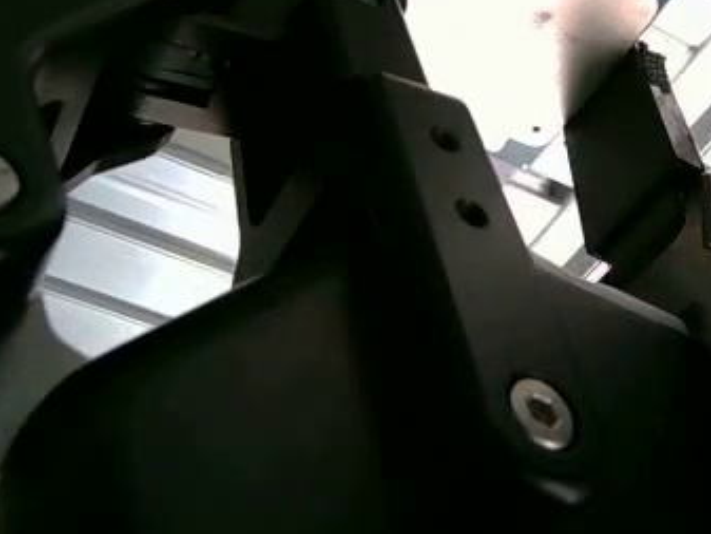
Checking pixel (x=325, y=296) against the cpu at (x=539, y=17), the farther from the camera turns out to be the cpu at (x=539, y=17).
From where the picture was taken, pixel (x=247, y=431) is about 6.7 cm away.
Between pixel (x=532, y=448) and pixel (x=62, y=256), the nearer to the camera turns out to be pixel (x=532, y=448).
The 3D distance between the cpu at (x=539, y=17) and pixel (x=224, y=210) comes to 14.9 cm.
Between pixel (x=5, y=77) and pixel (x=224, y=210), the one closer to the camera is pixel (x=5, y=77).
Pixel (x=102, y=214) lies at roughly 27.5 cm from the camera.
The straight-line distance between pixel (x=325, y=296) and pixel (x=102, y=214) is 21.1 cm.
Straight-line distance, pixel (x=62, y=256) to pixel (x=5, y=77): 22.5 cm.
